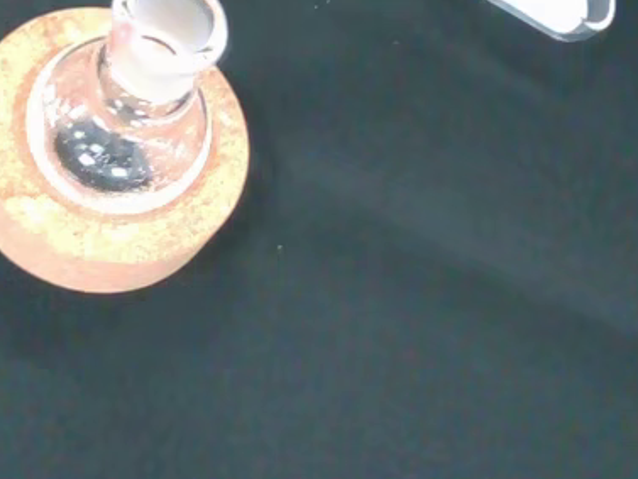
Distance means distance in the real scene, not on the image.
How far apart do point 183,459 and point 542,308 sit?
0.140 meters

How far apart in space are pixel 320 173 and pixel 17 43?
0.107 meters

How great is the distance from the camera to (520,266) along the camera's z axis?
36.7cm

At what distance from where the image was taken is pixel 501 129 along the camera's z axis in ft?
1.253

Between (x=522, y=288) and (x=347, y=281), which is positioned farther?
(x=522, y=288)

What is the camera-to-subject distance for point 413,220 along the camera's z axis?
13.98 inches

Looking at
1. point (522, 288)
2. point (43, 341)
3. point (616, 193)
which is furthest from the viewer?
point (616, 193)

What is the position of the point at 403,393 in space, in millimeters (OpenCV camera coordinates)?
(27, 50, 334)

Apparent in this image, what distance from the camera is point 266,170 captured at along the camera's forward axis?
33.9 cm

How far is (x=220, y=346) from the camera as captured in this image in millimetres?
315

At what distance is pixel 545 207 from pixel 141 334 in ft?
0.522

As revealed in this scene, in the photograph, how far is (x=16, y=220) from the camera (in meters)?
0.274

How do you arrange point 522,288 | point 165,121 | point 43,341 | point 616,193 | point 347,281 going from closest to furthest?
1. point 165,121
2. point 43,341
3. point 347,281
4. point 522,288
5. point 616,193

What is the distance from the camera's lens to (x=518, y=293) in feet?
1.191

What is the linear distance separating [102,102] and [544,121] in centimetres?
18.9

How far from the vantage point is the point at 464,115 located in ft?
1.238

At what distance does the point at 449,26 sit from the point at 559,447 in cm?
15.8

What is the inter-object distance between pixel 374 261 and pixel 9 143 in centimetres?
12.6

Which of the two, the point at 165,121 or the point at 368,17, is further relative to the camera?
the point at 368,17

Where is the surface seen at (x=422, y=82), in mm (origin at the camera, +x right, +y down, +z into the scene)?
(37, -57, 374)

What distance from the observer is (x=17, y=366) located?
0.951 feet

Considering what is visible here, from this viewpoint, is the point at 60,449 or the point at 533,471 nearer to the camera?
the point at 60,449

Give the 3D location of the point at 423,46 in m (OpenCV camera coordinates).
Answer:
(0.038, -0.071, 0.380)
